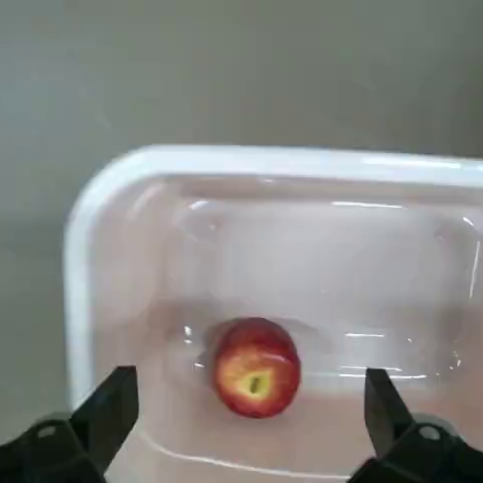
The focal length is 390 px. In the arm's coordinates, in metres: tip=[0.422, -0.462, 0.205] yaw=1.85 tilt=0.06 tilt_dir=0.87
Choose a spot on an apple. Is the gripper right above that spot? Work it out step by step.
Apple: pixel (256, 377)
Spot straight below the gripper: (261, 263)
Gap right in the image: about -0.004 m
Gap up in the image: about -0.077 m
Image right, in the arm's axes = (cos(yaw), sin(yaw)) = (cos(1.85), sin(1.85)) = (-0.276, 0.961)
Image up, in the arm's axes = (-sin(yaw), cos(yaw)) = (-0.961, -0.276)
Move = gap right * image right + gap up * image up = -0.004 * (-0.276, 0.961) + (-0.077) * (-0.961, -0.276) = (0.075, 0.017) m
Target = tip + move = (0.422, -0.462) + (0.075, 0.017) = (0.497, -0.445) m
Distance to move = sqrt(0.075^2 + 0.017^2) = 0.077 m
Lined up (within 0.02 m)? 0.077 >= 0.02, so no
